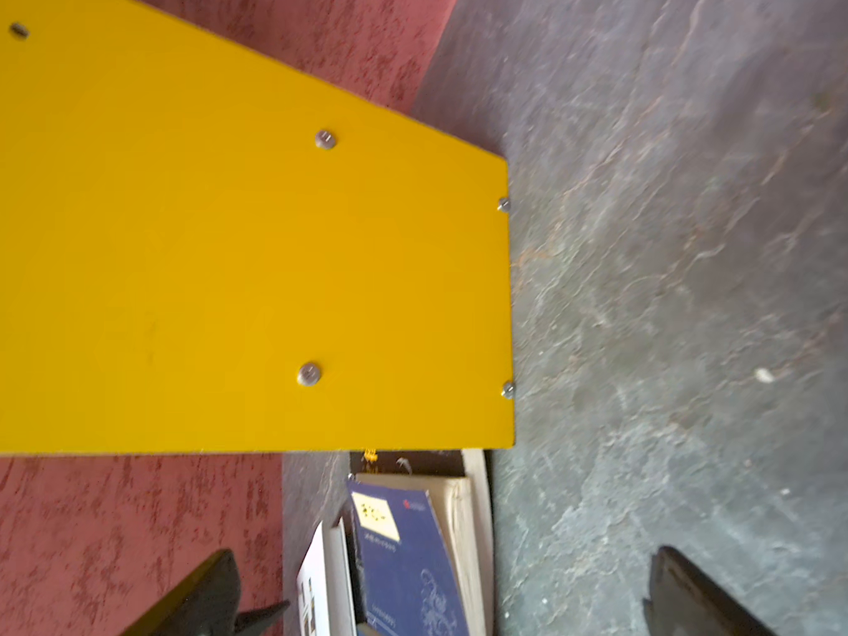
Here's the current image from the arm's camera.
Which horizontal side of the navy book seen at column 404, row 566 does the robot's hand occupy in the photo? right
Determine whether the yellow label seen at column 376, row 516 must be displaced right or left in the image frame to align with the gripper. right
